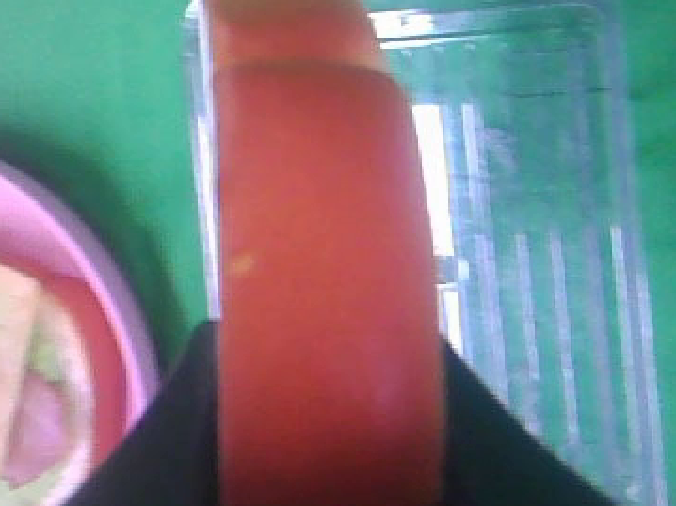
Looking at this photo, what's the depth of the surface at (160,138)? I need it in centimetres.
about 36.9 centimetres

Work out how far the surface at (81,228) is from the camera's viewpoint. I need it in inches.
about 14.4 inches

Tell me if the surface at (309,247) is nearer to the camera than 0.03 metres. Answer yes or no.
no

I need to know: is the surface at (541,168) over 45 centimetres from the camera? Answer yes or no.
no

